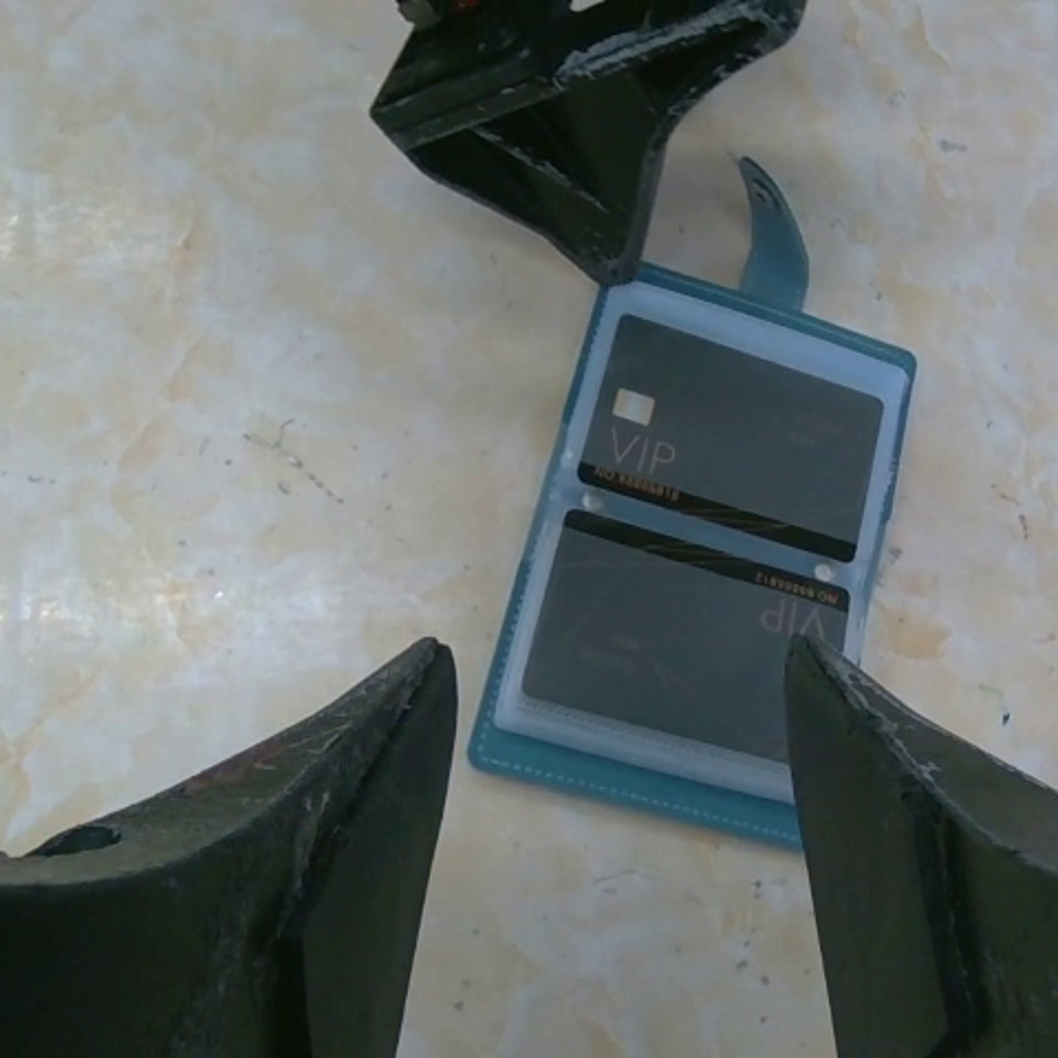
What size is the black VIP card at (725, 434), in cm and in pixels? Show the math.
Actual size ≈ 8.4 cm
Endpoints: (599, 396), (869, 479)
Size in pixels = √((869 - 599)² + (479 - 396)²) = 282 px
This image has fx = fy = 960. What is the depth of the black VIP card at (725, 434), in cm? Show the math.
Distance from the camera = focal length · actual size / size in pixels = 960 · 8.4 / 282 = 28.6 cm
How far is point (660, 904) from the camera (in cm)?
25.8
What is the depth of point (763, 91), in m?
0.323
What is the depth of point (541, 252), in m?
0.292
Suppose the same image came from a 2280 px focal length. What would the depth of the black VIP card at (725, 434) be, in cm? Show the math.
Distance from the camera = focal length · actual size / size in pixels = 2280 · 8.4 / 282 = 67.9 cm
